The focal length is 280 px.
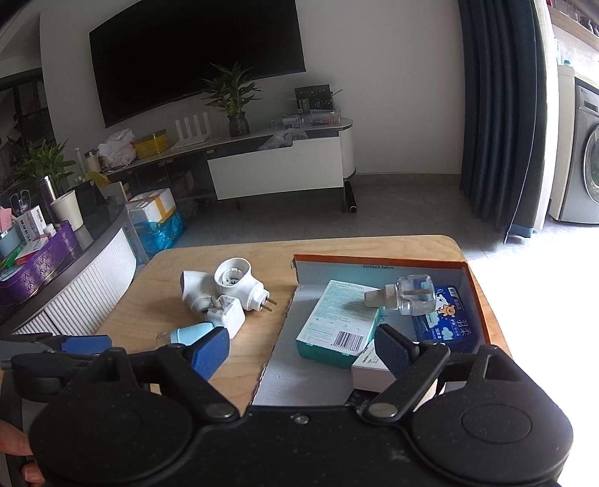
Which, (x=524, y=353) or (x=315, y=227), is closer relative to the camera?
(x=524, y=353)

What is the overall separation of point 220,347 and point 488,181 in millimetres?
1321

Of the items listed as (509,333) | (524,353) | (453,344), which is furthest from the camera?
(509,333)

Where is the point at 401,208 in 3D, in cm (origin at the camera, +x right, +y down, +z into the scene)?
(49.0, -26.6, 129.4)

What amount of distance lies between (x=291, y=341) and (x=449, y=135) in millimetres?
1506

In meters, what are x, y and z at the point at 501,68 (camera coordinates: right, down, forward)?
(0.800, -0.777, 0.692)

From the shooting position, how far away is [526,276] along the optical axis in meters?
0.80

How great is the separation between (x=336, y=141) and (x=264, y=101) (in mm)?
576

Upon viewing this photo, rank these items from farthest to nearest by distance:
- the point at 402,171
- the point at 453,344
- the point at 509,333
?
the point at 402,171 > the point at 509,333 > the point at 453,344

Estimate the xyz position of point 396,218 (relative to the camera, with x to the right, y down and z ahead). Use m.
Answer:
(0.433, -0.200, 1.219)

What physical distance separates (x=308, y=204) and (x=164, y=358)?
140.2cm

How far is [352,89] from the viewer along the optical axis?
4.018 feet

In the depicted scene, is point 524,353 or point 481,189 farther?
point 481,189

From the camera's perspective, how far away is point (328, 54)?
1120 mm

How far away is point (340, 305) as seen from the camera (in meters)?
0.29

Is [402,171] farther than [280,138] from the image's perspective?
Yes

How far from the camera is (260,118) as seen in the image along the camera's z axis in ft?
4.46

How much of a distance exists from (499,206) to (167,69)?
1.79 metres

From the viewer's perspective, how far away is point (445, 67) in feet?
3.44

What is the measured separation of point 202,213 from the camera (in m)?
1.53

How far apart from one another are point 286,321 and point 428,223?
104.6 centimetres

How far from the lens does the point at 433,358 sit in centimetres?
7.9

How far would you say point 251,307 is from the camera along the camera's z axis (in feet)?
1.09
